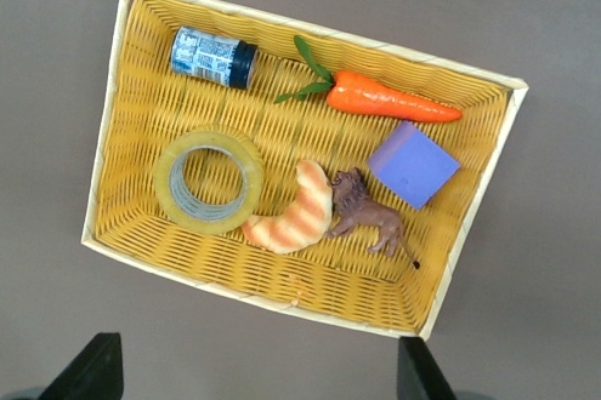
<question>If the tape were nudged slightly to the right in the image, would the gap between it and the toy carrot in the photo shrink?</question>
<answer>yes</answer>
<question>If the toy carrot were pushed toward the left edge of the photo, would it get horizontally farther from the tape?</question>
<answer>no</answer>
